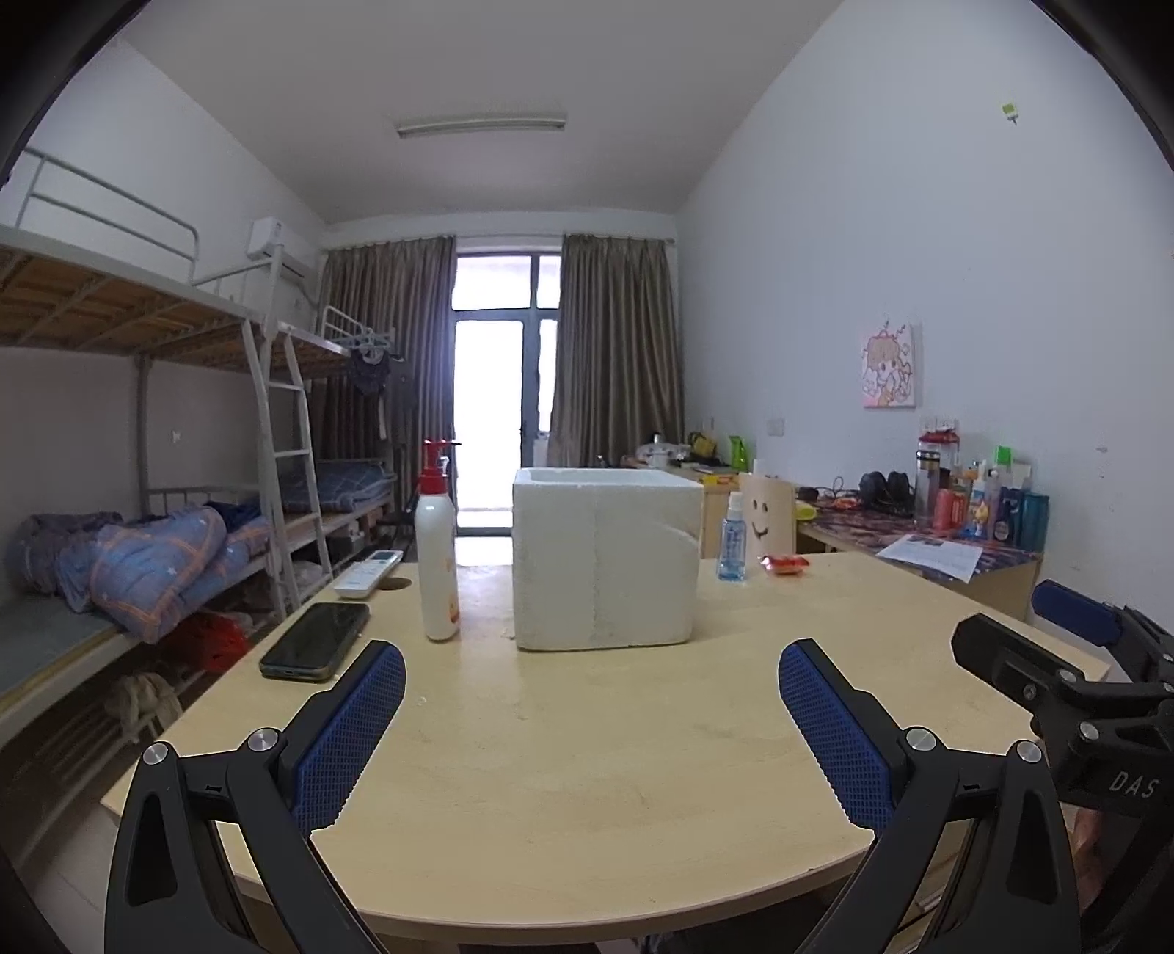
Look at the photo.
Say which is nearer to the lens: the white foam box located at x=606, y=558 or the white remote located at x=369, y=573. the white foam box
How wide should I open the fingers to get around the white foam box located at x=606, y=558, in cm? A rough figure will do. 18cm
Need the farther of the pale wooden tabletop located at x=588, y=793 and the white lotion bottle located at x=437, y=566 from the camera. the white lotion bottle
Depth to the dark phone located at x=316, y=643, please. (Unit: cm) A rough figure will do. 37cm
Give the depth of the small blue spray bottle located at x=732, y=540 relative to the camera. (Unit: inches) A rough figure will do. 25in
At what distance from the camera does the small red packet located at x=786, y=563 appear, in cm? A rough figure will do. 65cm
